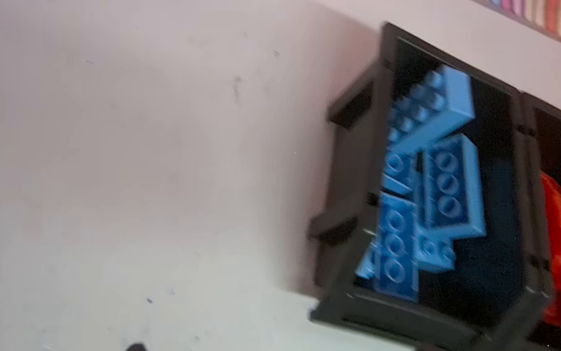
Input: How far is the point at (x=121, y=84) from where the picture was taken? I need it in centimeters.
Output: around 27.2 centimeters
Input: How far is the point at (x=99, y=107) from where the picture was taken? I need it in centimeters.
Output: around 26.2 centimeters
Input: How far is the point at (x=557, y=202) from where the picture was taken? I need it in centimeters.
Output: around 30.6 centimeters
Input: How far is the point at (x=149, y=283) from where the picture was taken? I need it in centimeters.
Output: around 24.3 centimeters
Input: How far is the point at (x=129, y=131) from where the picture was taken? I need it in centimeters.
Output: around 26.5 centimeters
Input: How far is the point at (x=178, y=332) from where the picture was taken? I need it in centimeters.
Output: around 24.1 centimeters
